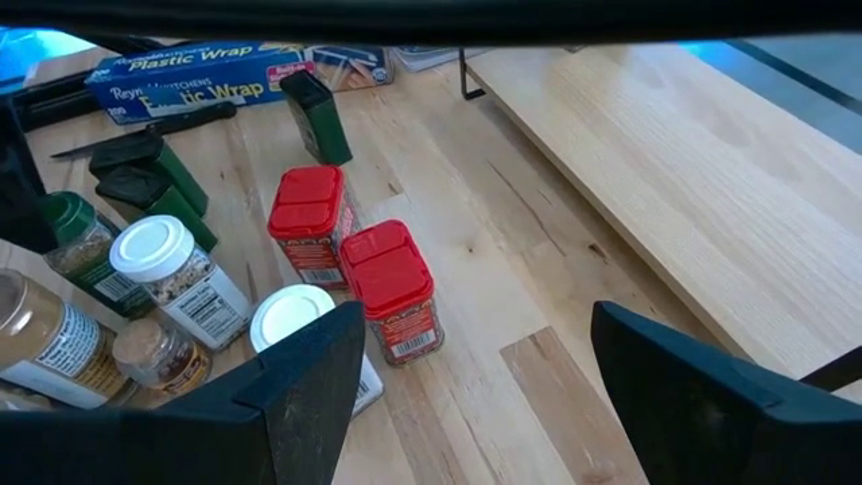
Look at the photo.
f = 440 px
Prompt: With fingertips that can travel 7 centimeters in a straight line, would the gripper fail to reach the red-lidded jar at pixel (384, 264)?
Response: yes

Prompt: In the photo, is the lid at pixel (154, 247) further right or further left than the red-lidded jar?
Response: left

